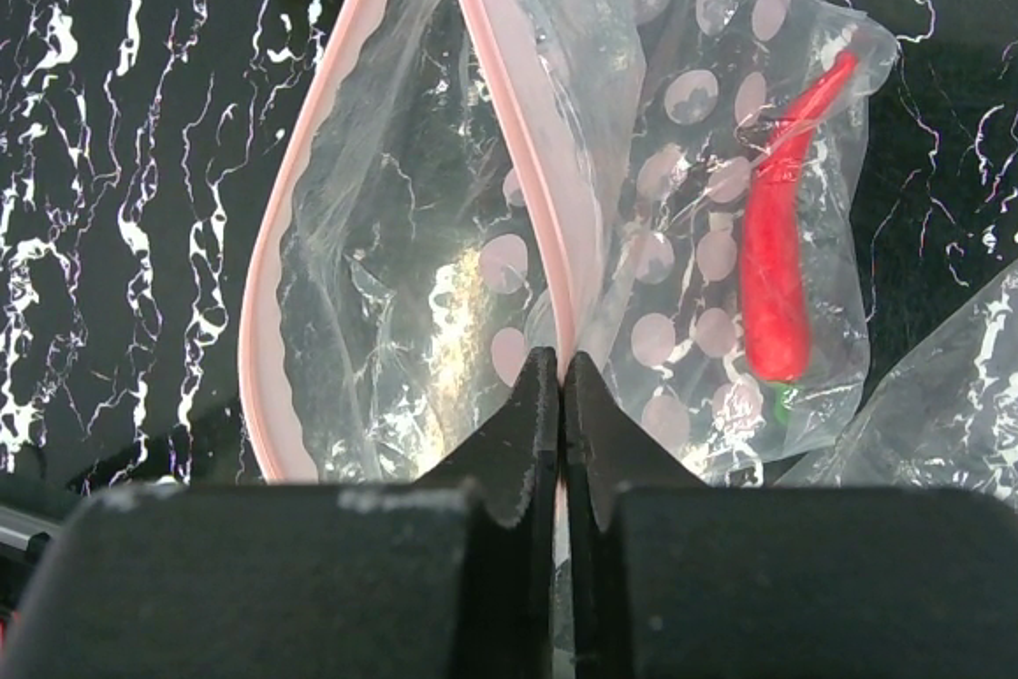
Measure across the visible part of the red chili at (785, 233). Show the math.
Physical size ~ 15.2 cm
Edges: (762, 378), (809, 88)
Size in the image = sqrt((809 - 762)**2 + (378 - 88)**2) = 294 px
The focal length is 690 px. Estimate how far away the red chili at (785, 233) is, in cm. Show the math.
Distance from the camera = focal length * physical size / size in the image = 690 * 15.2 / 294 = 35.7 cm
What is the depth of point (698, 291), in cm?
36.6
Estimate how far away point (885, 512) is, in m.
0.03
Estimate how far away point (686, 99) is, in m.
0.36
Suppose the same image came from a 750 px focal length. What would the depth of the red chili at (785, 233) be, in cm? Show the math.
Distance from the camera = focal length * physical size / size in the image = 750 * 15.2 / 294 = 38.8 cm
